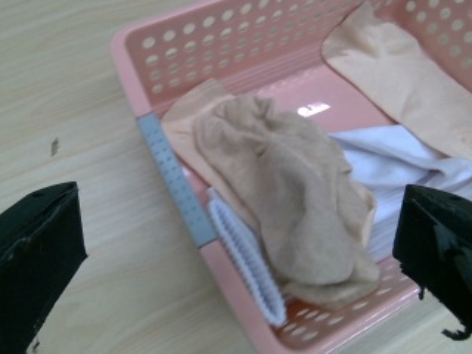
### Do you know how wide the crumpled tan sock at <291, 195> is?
Just about 8.3 centimeters.

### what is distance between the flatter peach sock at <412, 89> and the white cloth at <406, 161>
The distance is about 9.8 centimeters.

